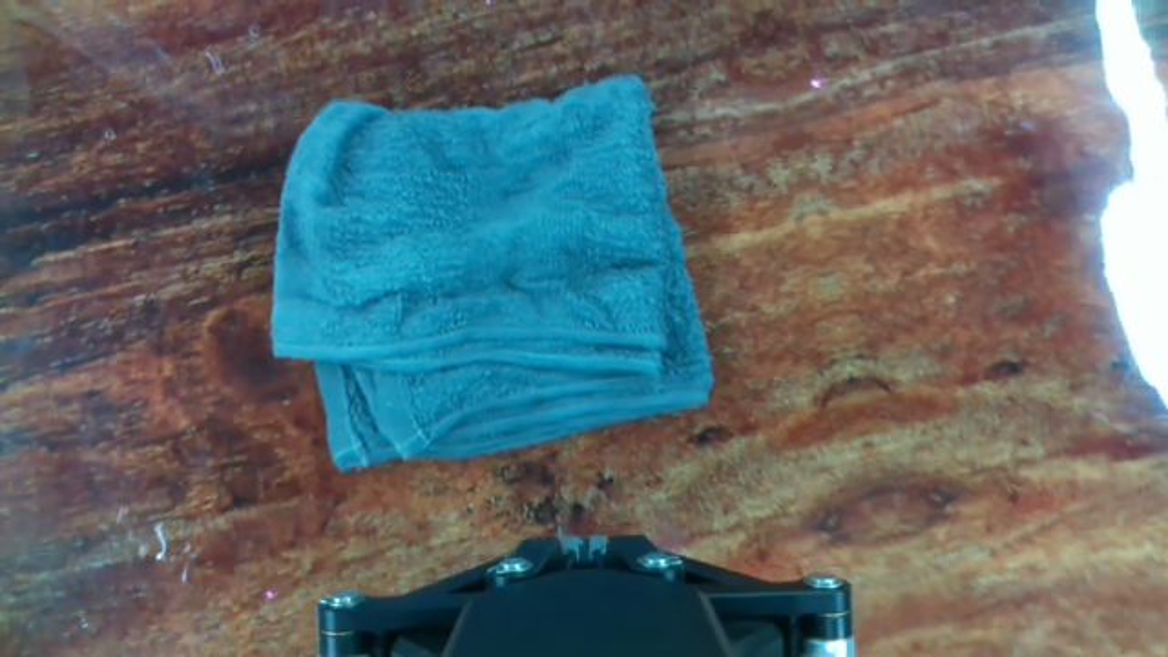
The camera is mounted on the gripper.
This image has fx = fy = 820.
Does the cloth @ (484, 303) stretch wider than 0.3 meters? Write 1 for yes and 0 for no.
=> 0
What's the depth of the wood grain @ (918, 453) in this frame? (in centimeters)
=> It's 40.5 centimeters away.
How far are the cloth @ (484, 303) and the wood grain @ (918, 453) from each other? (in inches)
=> Approximately 8.8 inches.
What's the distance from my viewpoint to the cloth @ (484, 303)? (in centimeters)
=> 38.4 centimeters or so.
